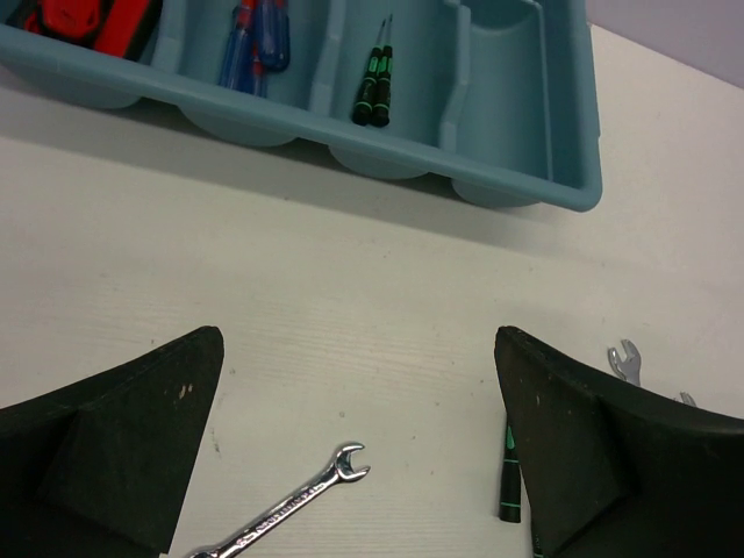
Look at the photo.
With the gripper as reference, the wrench at (x=626, y=369) sits to the right.
To be level with the screwdriver at (x=367, y=90), the gripper must still advance 13 inches.
Depth-wise, along the approach, the wrench at (x=626, y=369) lies in front of the fingers by 6 inches.
